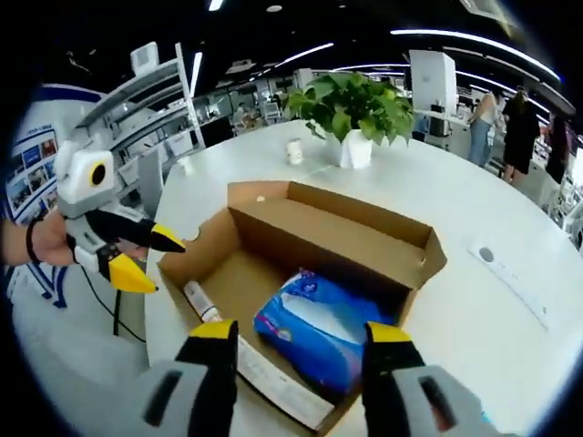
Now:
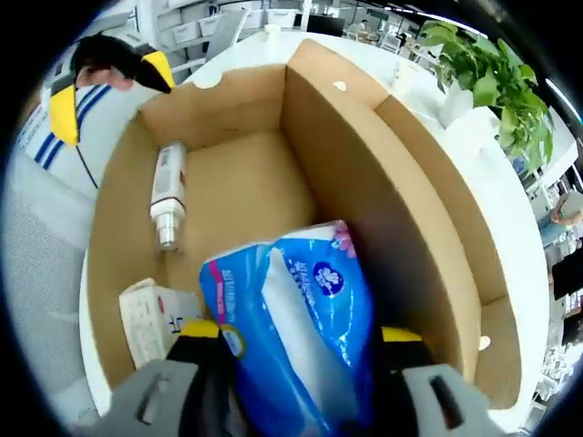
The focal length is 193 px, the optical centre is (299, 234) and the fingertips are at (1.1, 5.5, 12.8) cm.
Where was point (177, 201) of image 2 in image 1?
[215, 307]
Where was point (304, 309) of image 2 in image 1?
[308, 302]
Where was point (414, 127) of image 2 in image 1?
[315, 194]
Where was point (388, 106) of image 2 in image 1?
[293, 189]
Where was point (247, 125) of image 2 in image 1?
[224, 251]
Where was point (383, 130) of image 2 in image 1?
[299, 209]
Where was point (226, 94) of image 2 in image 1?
[205, 238]
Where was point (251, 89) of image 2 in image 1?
[217, 230]
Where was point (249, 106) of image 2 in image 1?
[220, 240]
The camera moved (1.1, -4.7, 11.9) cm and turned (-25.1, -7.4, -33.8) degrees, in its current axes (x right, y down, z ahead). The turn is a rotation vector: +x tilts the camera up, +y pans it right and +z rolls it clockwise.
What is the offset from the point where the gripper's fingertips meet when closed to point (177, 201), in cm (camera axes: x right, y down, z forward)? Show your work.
Match in image 1: (215, 307)
Lens distortion: significant, but it mostly cancels in the depth
Corrected for the turn = (215, 307) rotated by (25.1, 7.4, 33.8) degrees = (242, 175)
Parallax in x = 242 - 177 = 65 px
Pixels from centre = 242 - 299 = -57 px
Depth = (focal length * move right - pixels from centre * move ahead) / parallax = (193 * 1.1 - (-57) * 11.9) / 65 = (212.3 - (-678.3)) / 65 = 890.6 / 65 = 13.7 cm
Right of the camera: about -10.4 cm
Down from the camera: about -2.8 cm
From the fingertips = (right, down, depth) - fingertips = (-10.4, -2.8, 13.7) - (1.1, 5.5, 12.8) = (-11.5, -8.3, 0.9) cm
If I closed now, would that point be between the fingertips? no
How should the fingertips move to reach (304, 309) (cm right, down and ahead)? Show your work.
Match in image 1: (308, 302)
Lens distortion: small
Corrected for the turn = (308, 302) rotated by (25.1, 7.4, 33.8) degrees = (317, 220)
Parallax in y = 220 - 309 = -89 px
Pixels from centre = 220 - 234 = -14 px
Depth = (focal length * move down - pixels from centre * move ahead) / parallax = (193 * (-4.7) - (-14) * 11.9) / (-89) = (-907.1 - (-166.6)) / (-89) = -740.5 / (-89) = 8.3 cm
Right of the camera: about 0.2 cm
Down from the camera: about 3.4 cm
From the fingertips = (right, down, depth) - fingertips = (0.2, 3.4, 8.3) - (1.1, 5.5, 12.8) = (-0.9, -2.1, -4.5) cm
If I closed now, would that point be between the fingertips? no
